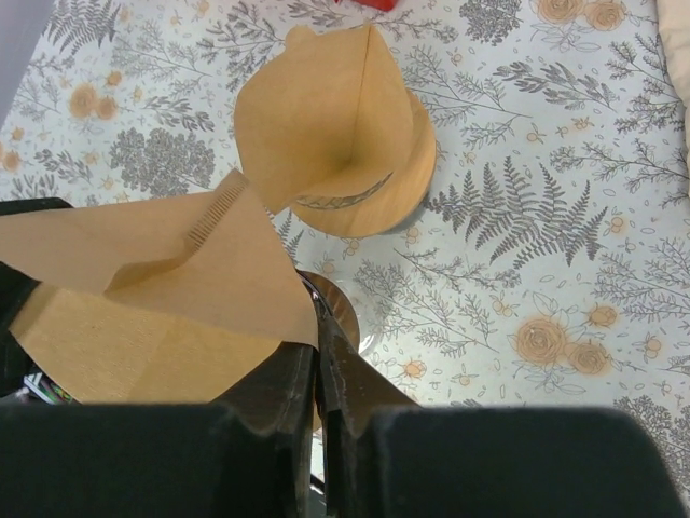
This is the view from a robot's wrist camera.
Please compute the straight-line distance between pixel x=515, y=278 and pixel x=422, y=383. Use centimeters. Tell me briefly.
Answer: Estimated: 13.3 cm.
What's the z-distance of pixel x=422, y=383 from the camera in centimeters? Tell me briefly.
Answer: Approximately 45.7 cm.
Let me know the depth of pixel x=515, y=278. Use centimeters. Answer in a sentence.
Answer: It's about 44.0 cm away.
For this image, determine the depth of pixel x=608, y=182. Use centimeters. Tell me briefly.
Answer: Around 42.4 cm.
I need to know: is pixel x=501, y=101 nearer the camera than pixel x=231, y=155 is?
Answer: Yes
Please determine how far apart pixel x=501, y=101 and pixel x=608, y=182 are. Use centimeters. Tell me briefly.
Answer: Roughly 12.1 cm.
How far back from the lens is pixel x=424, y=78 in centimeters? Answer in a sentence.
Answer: That's 47.2 cm.
